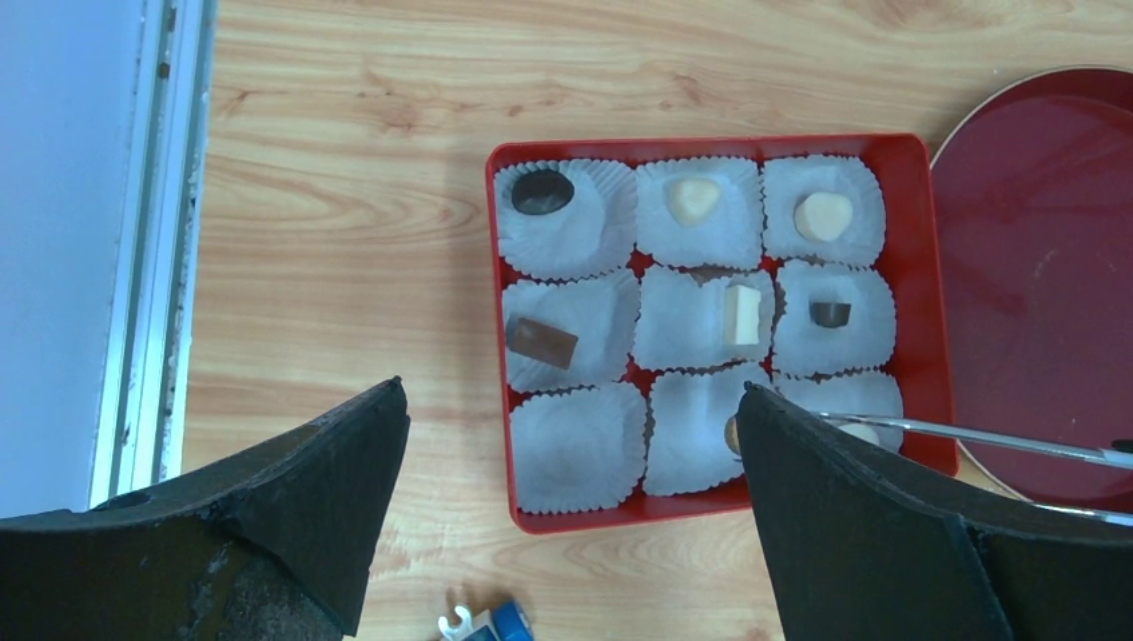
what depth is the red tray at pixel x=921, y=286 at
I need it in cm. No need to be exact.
34
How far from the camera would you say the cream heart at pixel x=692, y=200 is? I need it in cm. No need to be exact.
35
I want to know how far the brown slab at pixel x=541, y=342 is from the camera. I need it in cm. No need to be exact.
34
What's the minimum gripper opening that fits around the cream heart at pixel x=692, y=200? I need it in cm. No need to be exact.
3
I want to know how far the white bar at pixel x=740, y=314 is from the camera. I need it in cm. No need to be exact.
34
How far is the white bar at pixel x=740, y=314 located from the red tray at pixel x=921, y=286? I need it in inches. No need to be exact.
4
